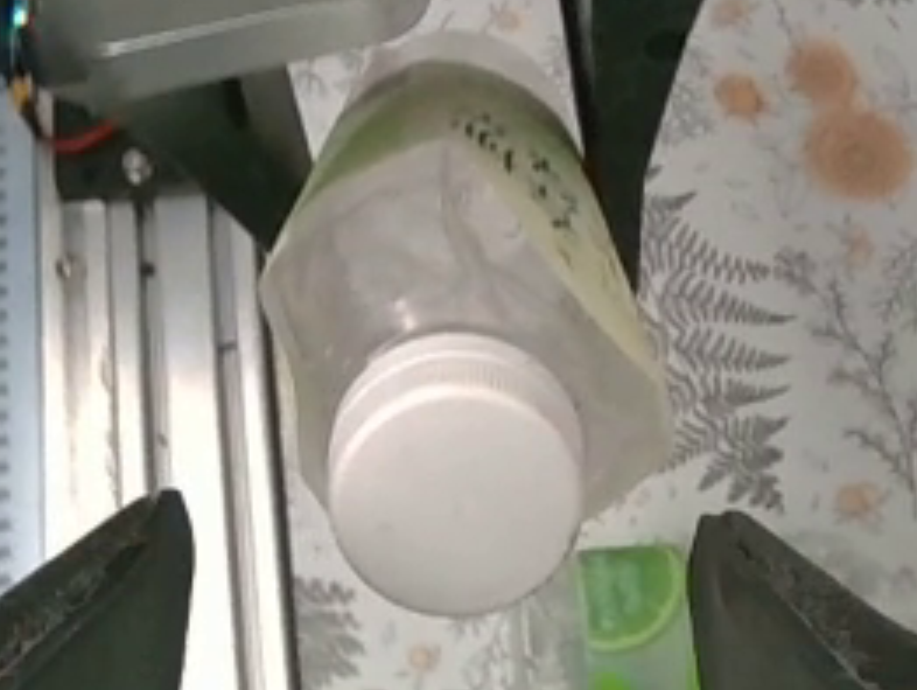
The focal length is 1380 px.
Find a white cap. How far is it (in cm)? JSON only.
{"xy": [460, 467], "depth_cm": 15.2}
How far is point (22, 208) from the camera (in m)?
0.580
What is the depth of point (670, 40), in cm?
23.5
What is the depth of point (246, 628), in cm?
51.5
